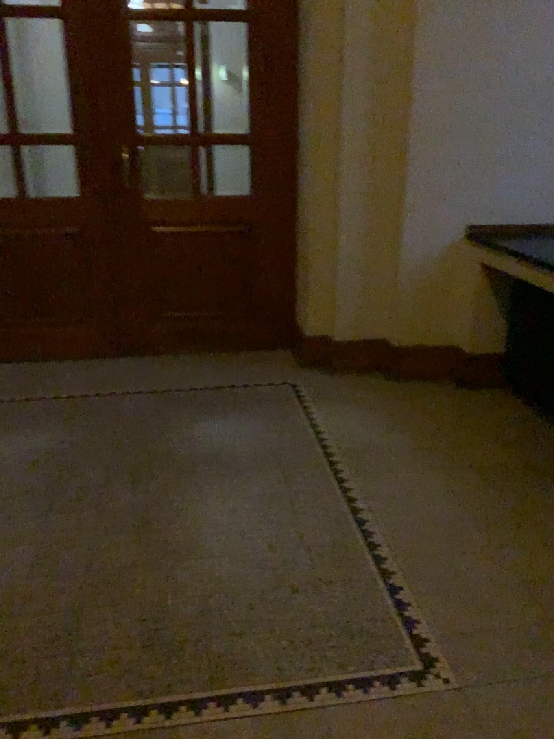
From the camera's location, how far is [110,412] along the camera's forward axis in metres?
3.64

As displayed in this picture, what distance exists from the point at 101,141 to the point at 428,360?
2439 millimetres

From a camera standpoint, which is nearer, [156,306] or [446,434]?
[446,434]

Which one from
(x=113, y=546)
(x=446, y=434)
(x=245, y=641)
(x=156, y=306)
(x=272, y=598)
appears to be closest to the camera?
(x=245, y=641)

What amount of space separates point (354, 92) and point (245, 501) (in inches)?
93.2

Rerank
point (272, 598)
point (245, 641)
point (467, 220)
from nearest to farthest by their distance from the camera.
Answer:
point (245, 641) < point (272, 598) < point (467, 220)

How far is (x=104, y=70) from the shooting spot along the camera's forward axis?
3879 millimetres

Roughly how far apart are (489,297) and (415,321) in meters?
0.45

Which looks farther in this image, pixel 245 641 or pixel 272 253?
pixel 272 253

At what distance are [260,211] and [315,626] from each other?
2933mm

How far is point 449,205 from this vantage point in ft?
12.3

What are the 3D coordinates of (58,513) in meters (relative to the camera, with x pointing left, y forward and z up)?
(0.90, 2.70, -0.59)

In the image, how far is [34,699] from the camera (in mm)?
1836

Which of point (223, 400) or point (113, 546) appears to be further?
point (223, 400)

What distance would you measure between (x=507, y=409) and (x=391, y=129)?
67.5 inches

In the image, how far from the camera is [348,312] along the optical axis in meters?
4.13

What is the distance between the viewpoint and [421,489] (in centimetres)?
288

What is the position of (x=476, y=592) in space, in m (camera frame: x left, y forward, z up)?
(-0.68, 2.24, -0.76)

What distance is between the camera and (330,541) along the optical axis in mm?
2527

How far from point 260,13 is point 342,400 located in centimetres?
238

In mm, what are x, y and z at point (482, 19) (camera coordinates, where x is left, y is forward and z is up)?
(-1086, 3412, 1848)

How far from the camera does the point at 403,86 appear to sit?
356 cm

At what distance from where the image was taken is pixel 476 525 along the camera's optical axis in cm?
261
